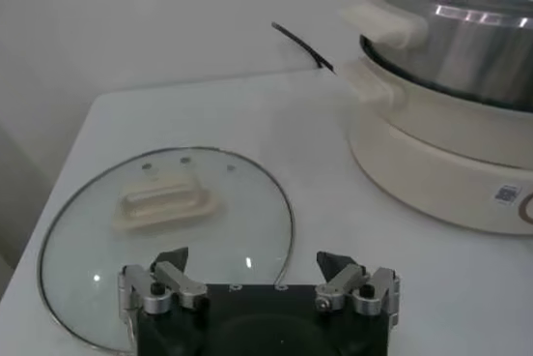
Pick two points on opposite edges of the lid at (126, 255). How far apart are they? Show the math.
Physical span ~ 27.5 cm
Edge pixels: (42, 295), (278, 185)
Span in pixels = sqrt((278 - 42)**2 + (295 - 185)**2) = 260 px
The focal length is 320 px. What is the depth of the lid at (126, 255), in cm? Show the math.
Depth = focal length * physical span / span in pixels = 320 * 27.5 / 260 = 33.8 cm
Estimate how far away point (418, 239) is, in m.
0.335
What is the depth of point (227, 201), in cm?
37.7
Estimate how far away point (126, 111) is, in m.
0.563
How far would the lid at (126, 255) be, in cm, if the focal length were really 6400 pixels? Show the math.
Depth = focal length * physical span / span in pixels = 6400 * 27.5 / 260 = 676.9 cm
